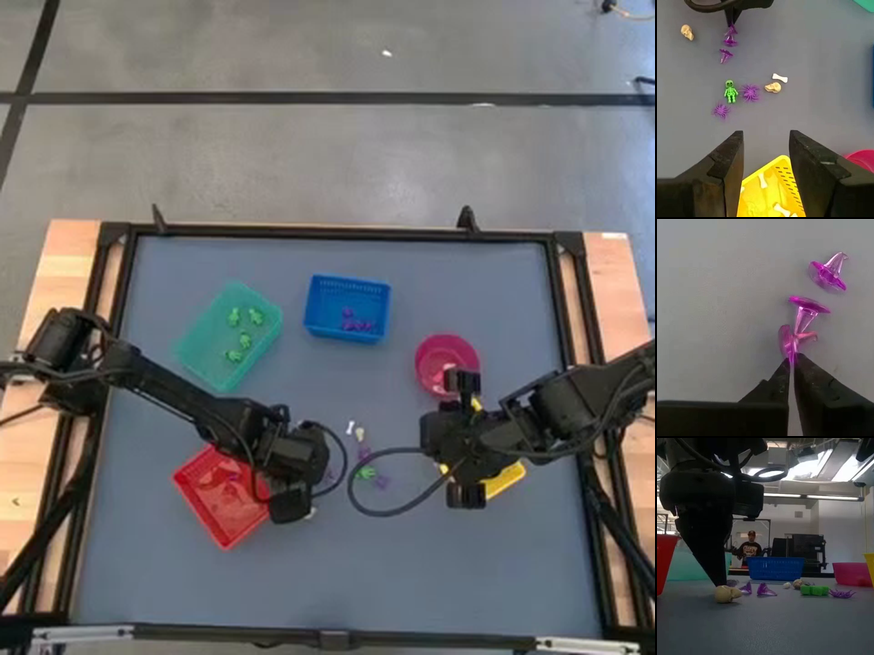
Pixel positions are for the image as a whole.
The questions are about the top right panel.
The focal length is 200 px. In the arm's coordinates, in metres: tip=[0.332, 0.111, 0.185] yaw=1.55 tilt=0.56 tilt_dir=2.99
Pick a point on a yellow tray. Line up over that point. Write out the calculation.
Yellow tray: pixel (767, 180)
Where the gripper would land: (745, 145)
Offset right in the image ≈ 0.032 m
Offset up in the image ≈ -0.051 m
Image right, in the arm's axes = (cos(yaw), sin(yaw)) = (cos(1.55), sin(1.55)) = (0.021, 1.000)
Image up, in the arm's axes = (-sin(yaw), cos(yaw)) = (-1.000, 0.021)
Move = offset right × image right + offset up × image up = 0.032 × (0.021, 1.000) + (-0.051) × (-1.000, 0.021) = (0.052, 0.031) m
New position = tip + move = (0.332, 0.111) + (0.052, 0.031) = (0.384, 0.142) m
Distance to move = √(0.052² + 0.031²) = 0.061 m
Lined up before moving (within 0.02 m)? 0.061 ≥ 0.02, so no
